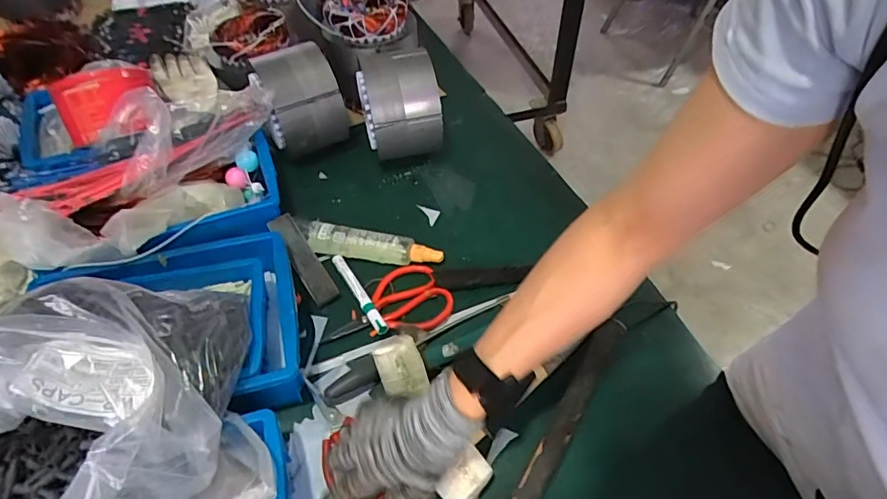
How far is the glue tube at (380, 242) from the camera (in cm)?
66.0
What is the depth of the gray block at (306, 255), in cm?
62.6
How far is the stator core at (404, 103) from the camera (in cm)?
76.9
